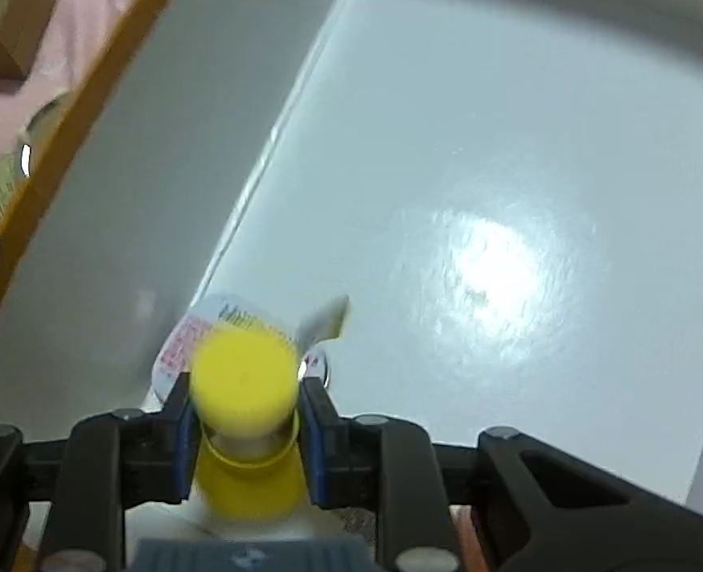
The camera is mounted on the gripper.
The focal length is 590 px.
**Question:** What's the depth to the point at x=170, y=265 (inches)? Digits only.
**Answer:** 7.9

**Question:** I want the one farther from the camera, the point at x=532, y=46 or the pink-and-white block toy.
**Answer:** Not in this picture.

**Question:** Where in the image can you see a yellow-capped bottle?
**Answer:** x=241, y=390

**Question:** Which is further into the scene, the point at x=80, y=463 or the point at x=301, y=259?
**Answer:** point at x=301, y=259

